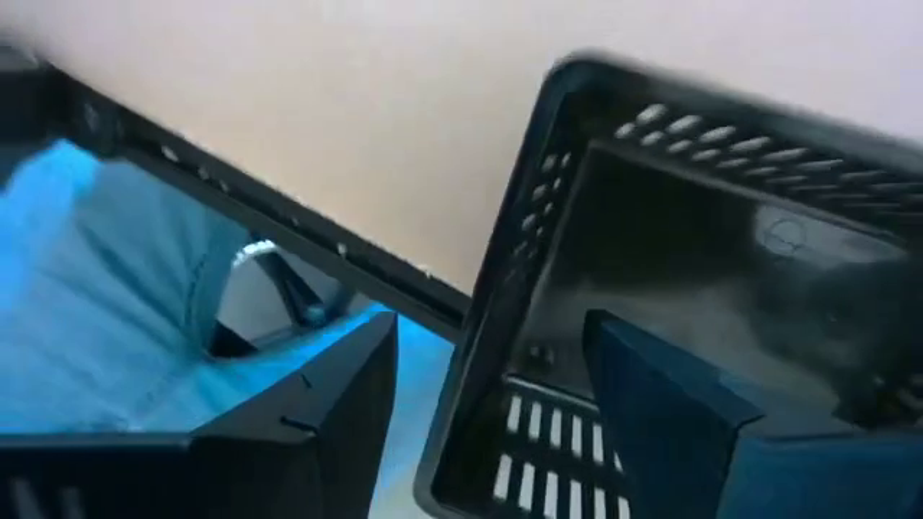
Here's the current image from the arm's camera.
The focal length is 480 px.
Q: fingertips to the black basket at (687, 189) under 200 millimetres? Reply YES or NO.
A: YES
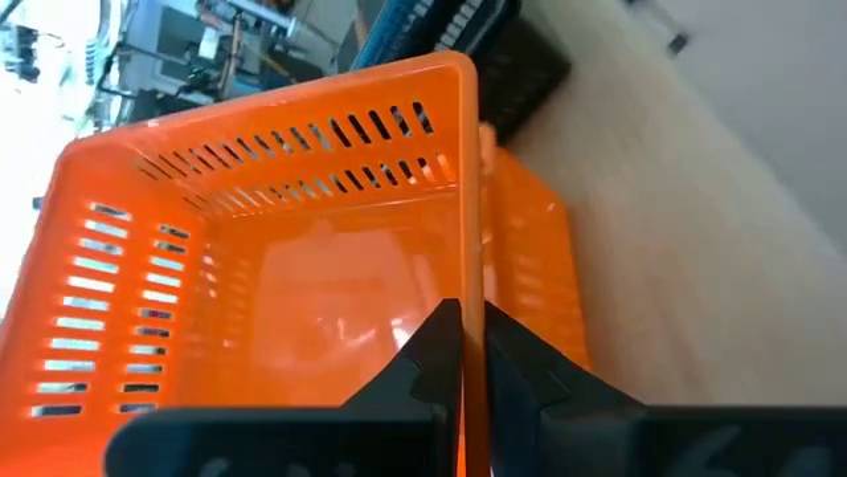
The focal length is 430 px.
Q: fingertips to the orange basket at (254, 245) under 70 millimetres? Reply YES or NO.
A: NO
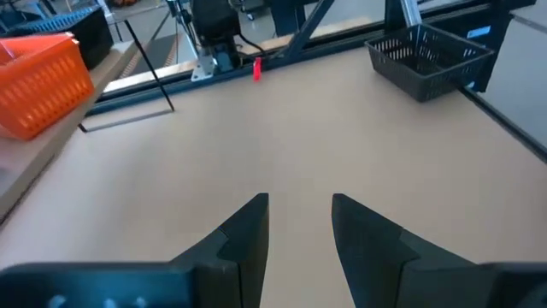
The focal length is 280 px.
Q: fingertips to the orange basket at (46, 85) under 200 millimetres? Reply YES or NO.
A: NO
